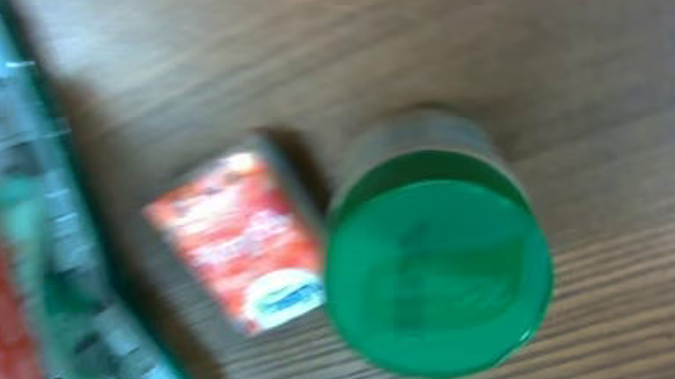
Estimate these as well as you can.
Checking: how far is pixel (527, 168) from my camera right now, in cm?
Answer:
It's 23cm away.
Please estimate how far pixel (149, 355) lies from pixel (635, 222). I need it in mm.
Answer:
Straight line: 222mm.
